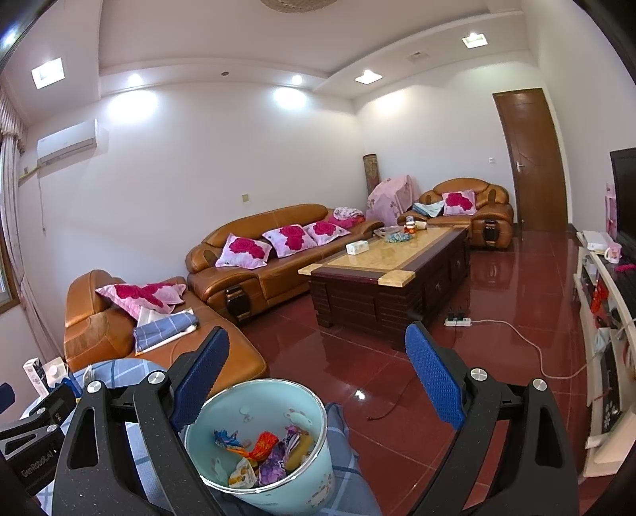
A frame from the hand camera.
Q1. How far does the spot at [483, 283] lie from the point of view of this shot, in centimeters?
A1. 164.3 cm

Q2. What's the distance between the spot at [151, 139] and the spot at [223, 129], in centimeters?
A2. 96.2 cm

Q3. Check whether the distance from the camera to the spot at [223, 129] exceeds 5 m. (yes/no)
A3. No

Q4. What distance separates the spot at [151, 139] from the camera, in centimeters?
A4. 212.3 cm

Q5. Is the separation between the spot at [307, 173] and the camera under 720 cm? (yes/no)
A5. Yes

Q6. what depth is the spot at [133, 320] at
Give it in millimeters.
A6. 1188 mm

